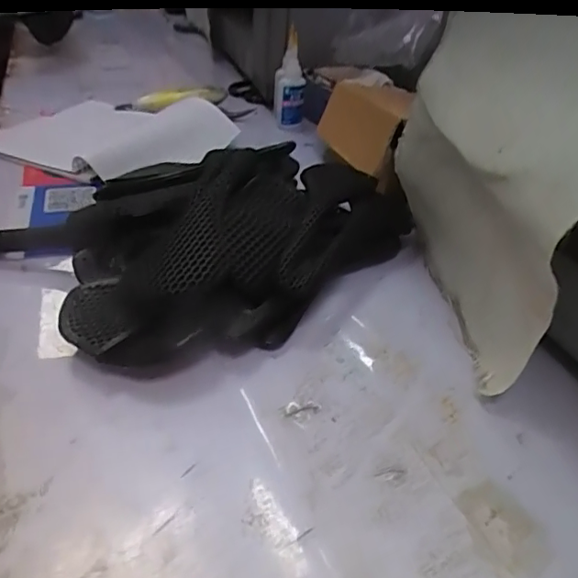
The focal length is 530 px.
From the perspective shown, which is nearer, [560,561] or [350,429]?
[560,561]

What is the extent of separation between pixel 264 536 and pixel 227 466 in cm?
5.3

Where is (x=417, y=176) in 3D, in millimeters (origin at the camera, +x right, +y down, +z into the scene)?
(120, -104, 495)

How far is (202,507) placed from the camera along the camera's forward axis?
0.327 meters

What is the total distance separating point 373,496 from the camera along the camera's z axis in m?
0.337

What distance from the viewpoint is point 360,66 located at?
816 millimetres

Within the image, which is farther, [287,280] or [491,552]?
[287,280]

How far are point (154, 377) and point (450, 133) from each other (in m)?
0.296

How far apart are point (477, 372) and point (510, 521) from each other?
121 millimetres

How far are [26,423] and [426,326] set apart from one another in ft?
1.055

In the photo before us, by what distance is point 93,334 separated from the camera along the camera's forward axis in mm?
402

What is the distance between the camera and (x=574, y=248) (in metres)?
0.350

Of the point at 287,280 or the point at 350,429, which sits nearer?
the point at 350,429

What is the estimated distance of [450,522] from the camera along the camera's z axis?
1.070ft

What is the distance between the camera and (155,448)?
0.361 meters

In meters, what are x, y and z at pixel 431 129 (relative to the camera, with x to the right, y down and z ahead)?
(0.120, -0.134, 0.450)

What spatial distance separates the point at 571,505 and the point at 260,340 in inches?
9.50

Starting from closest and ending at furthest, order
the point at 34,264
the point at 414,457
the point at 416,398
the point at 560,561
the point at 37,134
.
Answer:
the point at 560,561 → the point at 414,457 → the point at 416,398 → the point at 34,264 → the point at 37,134

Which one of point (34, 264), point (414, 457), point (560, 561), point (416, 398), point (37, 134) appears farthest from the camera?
point (37, 134)

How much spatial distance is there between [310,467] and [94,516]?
136 millimetres

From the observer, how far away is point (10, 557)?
0.971 feet

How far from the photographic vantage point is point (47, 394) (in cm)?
39.4

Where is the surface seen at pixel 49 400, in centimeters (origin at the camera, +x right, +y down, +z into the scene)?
(-17.5, 8.1, 38.9)
